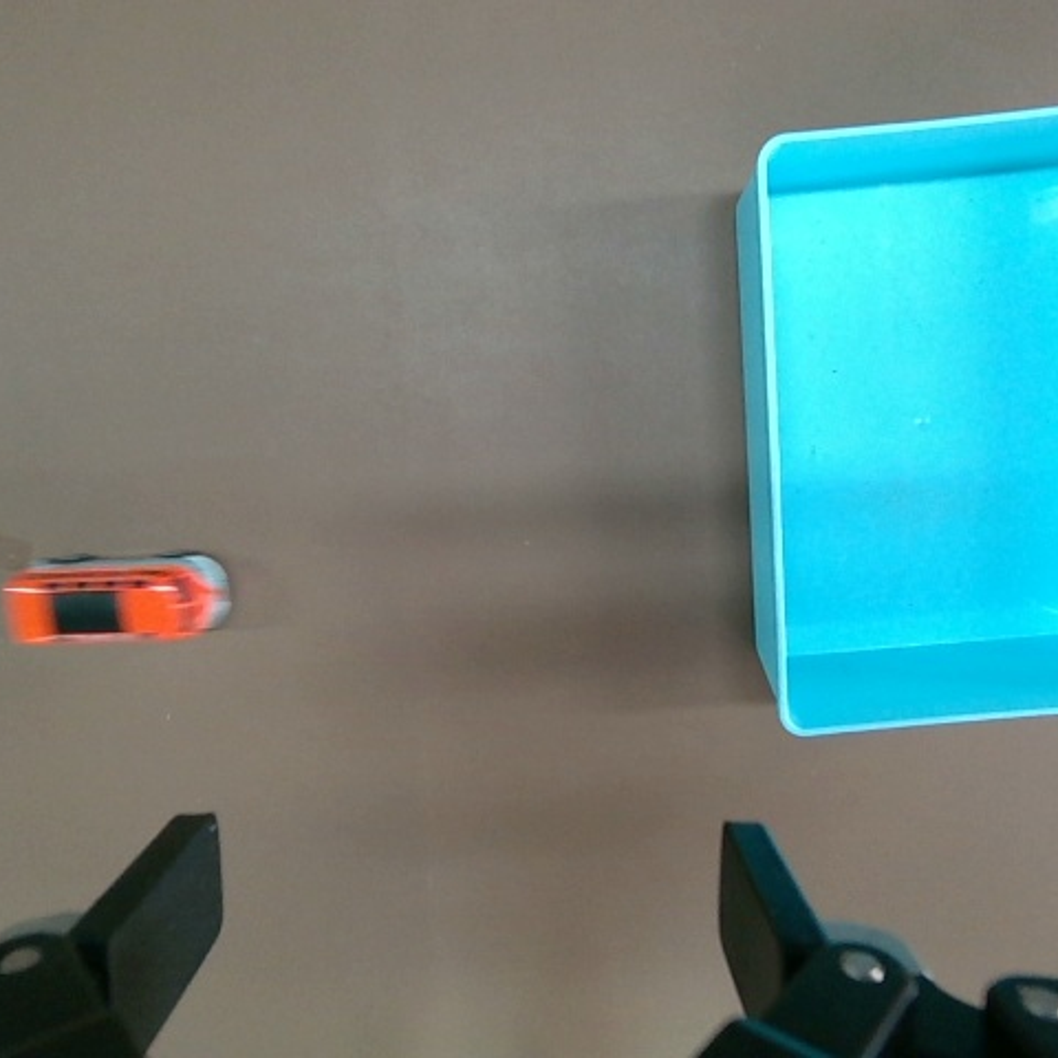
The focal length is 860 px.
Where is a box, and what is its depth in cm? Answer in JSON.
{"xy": [986, 303], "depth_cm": 52.7}
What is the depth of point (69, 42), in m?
0.51
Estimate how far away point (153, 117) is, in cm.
51.7
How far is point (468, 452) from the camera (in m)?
0.55
